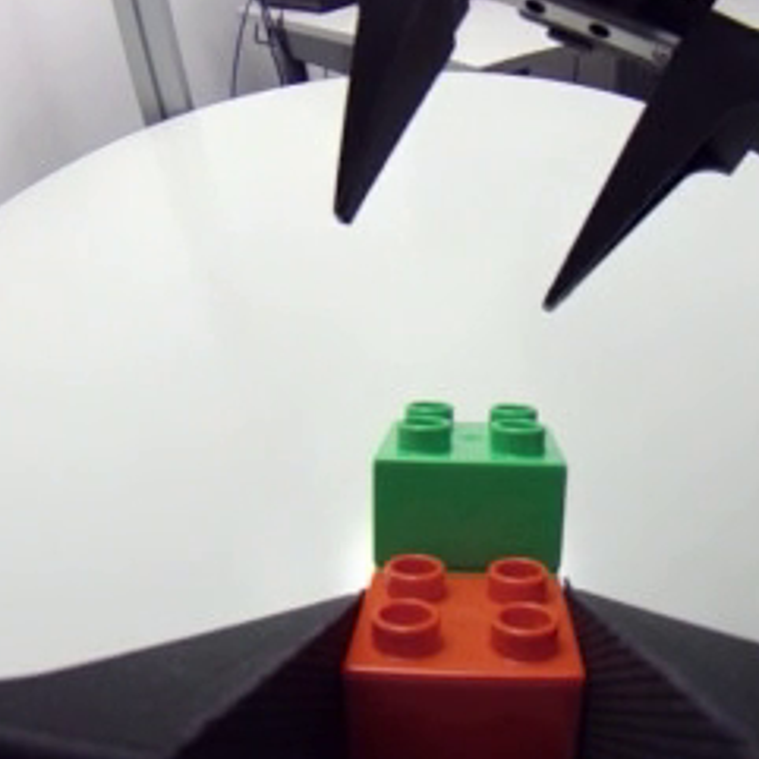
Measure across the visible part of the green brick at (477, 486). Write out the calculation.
True size ≈ 3.2 cm
Endpoints: (373, 486), (565, 486)
Apparent size = 565 - 373 = 192 px
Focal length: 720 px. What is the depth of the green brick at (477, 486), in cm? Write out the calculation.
Distance = focal length · true size / apparent size = 720 · 3.2 / 192 = 12.0 cm
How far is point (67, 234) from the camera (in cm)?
63.7
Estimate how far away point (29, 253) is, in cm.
62.1
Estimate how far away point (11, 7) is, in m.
0.743
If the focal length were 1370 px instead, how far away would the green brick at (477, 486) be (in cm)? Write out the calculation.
Distance = focal length · true size / apparent size = 1370 · 3.2 / 192 = 22.8 cm
